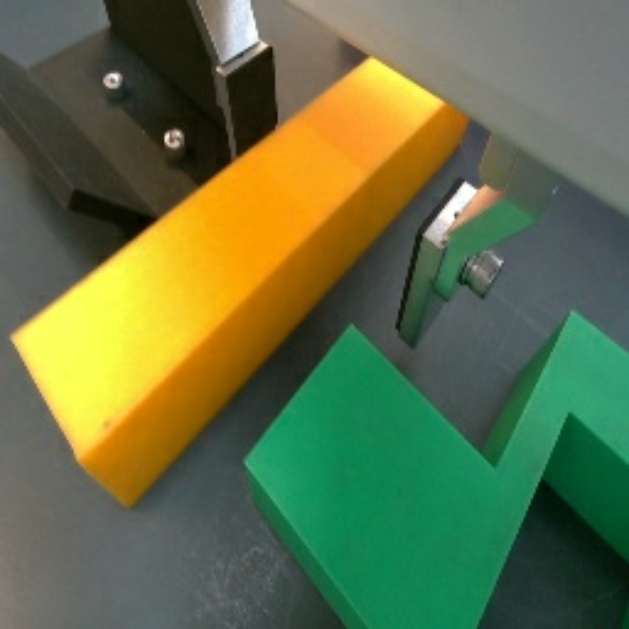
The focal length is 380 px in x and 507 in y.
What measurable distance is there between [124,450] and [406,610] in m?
0.077

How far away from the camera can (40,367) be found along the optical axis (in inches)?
3.90

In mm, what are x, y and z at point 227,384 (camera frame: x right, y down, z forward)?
(-27, 18, 130)

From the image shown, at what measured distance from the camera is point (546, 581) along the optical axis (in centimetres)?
11.8

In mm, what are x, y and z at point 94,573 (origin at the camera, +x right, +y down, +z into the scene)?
(-63, 58, 113)

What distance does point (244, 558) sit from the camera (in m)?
0.117

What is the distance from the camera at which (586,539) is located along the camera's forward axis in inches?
4.86

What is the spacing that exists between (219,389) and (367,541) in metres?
0.060

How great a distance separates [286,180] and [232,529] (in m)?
0.089

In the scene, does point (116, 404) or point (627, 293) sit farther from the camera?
point (627, 293)

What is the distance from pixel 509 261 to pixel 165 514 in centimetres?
15.9

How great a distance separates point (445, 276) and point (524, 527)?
0.229 ft

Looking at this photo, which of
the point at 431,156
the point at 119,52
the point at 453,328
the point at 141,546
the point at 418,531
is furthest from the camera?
the point at 119,52

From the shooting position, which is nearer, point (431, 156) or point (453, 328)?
point (453, 328)

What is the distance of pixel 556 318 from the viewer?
0.524ft

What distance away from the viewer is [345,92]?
158mm

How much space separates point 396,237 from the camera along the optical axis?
0.174 m

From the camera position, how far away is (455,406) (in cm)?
14.1

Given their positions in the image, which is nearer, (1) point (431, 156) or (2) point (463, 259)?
(2) point (463, 259)

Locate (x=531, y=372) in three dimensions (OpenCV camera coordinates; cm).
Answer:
(7.6, 1.5, 12.9)

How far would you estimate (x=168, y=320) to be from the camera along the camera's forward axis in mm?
108

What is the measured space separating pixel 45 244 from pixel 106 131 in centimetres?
5.2

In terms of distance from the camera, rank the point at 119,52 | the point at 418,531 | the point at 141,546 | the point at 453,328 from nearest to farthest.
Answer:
the point at 418,531 < the point at 141,546 < the point at 453,328 < the point at 119,52
